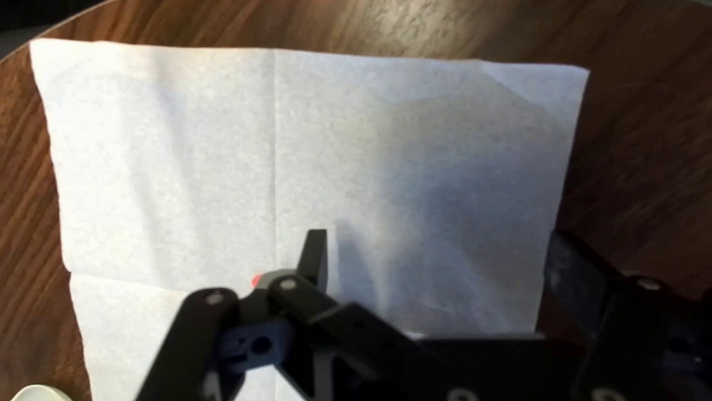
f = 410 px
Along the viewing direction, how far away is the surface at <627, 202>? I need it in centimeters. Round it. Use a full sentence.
In this image, the depth of the surface at <627, 202> is roughly 16 cm.
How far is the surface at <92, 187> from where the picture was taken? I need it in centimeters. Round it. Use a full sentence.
Measured from the camera, the surface at <92, 187> is 21 cm away.
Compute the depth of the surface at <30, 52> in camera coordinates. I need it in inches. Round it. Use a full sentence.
The surface at <30, 52> sits 8 in from the camera.
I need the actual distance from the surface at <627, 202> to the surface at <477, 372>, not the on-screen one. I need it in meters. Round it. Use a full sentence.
Between the surface at <627, 202> and the surface at <477, 372>, the distance is 0.12 m.
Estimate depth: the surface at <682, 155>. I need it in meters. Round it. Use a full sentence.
The depth of the surface at <682, 155> is 0.15 m.
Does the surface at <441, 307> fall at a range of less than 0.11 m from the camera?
No.
